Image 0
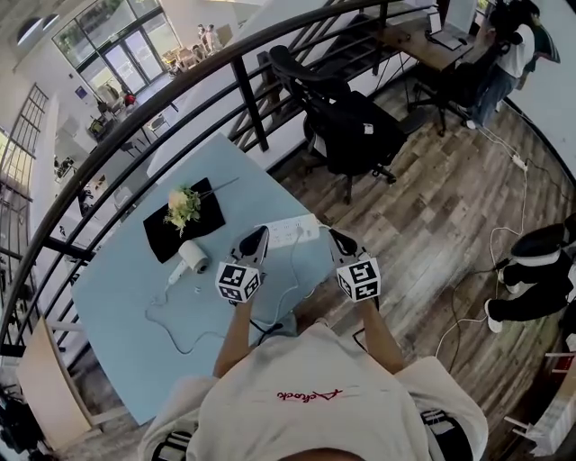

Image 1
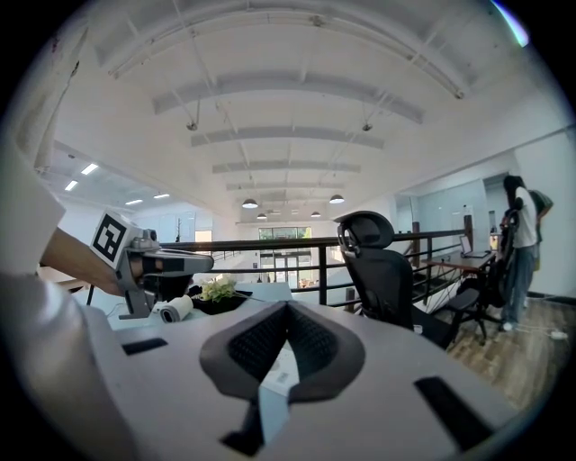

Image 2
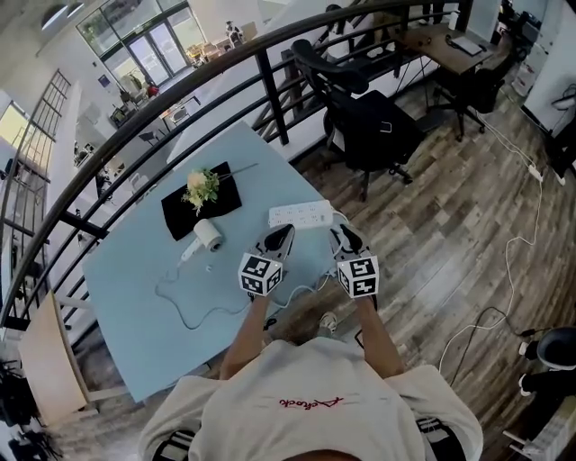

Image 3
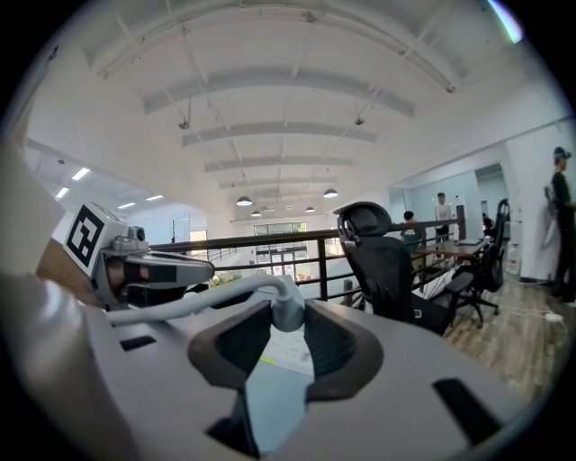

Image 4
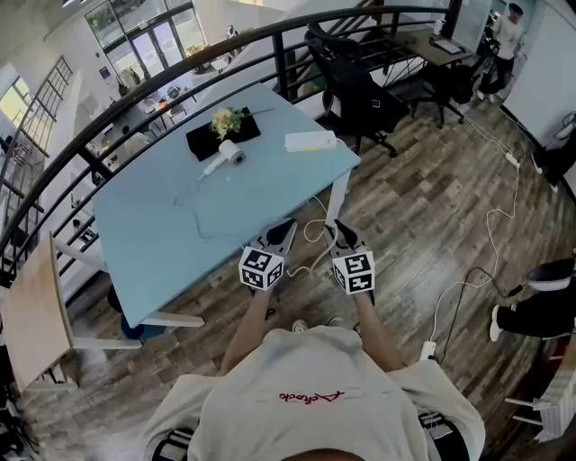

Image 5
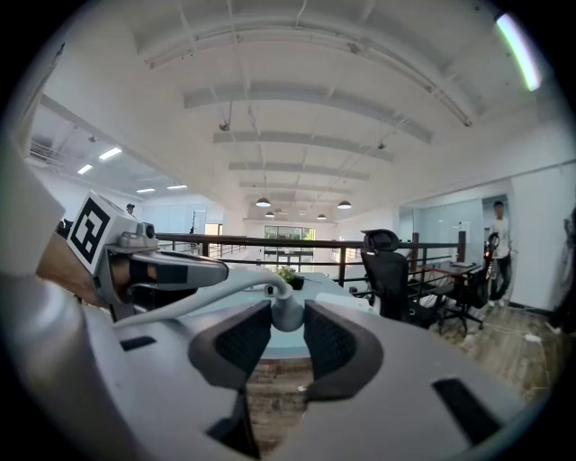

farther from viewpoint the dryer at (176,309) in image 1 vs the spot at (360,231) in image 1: The spot at (360,231) in image 1.
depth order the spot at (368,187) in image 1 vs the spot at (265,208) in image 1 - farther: The spot at (265,208) in image 1.
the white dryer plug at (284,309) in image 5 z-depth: 10 centimeters.
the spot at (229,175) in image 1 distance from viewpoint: 462 centimeters.
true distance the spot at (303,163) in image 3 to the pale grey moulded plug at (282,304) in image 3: 510 centimeters.
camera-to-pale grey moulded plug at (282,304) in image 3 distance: 9 centimeters.
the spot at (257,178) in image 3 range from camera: 526 centimeters.
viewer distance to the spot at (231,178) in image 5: 510 centimeters.
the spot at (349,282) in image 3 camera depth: 257 centimeters.
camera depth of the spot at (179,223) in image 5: 498 centimeters.
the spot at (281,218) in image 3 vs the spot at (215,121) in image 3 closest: The spot at (215,121) in image 3.
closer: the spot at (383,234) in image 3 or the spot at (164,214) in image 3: The spot at (383,234) in image 3.
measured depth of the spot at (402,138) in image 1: 259 centimeters.
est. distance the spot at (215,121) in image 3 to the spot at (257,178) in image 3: 291 centimeters.
